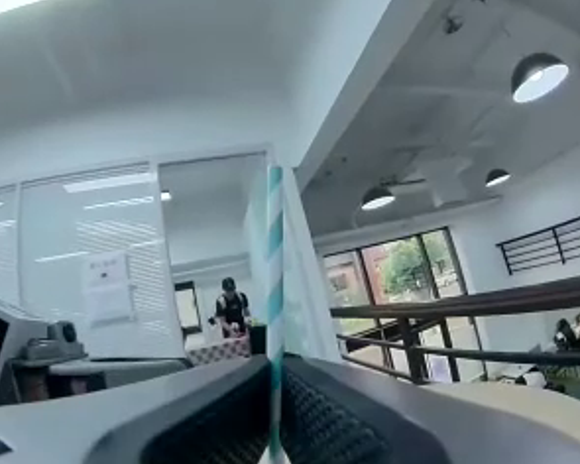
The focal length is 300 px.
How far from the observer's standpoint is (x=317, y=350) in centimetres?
211.0

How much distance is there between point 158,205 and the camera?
2073mm

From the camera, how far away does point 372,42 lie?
3.993ft

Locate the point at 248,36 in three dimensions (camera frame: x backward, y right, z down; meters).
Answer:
(-2.468, -0.388, -1.875)

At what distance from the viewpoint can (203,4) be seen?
6.641ft

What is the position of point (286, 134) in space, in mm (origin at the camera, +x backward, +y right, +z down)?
(-2481, -32, -847)

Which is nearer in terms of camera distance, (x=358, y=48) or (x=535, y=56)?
(x=358, y=48)

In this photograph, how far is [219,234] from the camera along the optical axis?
194.87 inches

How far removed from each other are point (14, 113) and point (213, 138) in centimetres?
189.0

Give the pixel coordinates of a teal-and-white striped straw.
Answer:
(276, 270)

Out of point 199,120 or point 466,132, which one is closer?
point 199,120

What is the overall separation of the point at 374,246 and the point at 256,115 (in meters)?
4.645

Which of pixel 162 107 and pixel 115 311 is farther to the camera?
pixel 162 107

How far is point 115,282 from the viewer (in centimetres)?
186.2

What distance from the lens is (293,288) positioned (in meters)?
2.367

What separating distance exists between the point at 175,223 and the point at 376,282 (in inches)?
165.96

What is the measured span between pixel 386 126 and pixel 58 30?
4.634 meters

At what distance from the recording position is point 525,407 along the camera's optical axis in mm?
570
